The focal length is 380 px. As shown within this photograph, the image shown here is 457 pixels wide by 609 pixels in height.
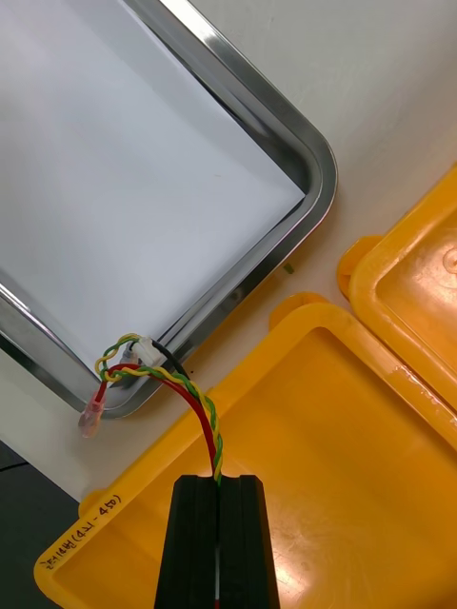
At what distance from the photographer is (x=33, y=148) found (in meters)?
0.267

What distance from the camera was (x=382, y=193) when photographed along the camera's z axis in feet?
0.853

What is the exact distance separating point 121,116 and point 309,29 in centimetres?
13.6

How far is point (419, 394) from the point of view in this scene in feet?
0.731

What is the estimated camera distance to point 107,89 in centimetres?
25.4

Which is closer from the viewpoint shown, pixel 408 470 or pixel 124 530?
pixel 408 470

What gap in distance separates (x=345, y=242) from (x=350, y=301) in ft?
0.238

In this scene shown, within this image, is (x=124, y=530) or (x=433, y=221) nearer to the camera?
(x=433, y=221)

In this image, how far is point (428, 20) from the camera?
23.3cm

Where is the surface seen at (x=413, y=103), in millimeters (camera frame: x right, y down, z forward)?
(127, -133, 245)

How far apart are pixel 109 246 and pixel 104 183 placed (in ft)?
0.150

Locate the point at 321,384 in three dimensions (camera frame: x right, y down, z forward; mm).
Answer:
(79, 64, 295)

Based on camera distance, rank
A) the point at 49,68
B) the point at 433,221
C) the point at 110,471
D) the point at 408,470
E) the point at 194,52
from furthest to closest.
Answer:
the point at 110,471
the point at 408,470
the point at 49,68
the point at 194,52
the point at 433,221

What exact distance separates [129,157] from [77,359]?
0.523 ft

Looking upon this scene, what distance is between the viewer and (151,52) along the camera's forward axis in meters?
0.246

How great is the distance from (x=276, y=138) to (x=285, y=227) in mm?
58

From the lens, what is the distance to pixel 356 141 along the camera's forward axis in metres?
0.253

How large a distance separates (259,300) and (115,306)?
11.0 cm

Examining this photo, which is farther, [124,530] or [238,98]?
[124,530]

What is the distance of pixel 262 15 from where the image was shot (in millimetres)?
239

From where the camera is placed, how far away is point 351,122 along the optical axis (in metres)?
0.251

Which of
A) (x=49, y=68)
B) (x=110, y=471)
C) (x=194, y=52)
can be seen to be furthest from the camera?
(x=110, y=471)

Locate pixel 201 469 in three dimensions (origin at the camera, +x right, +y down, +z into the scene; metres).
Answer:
(-0.016, 0.142, 0.322)
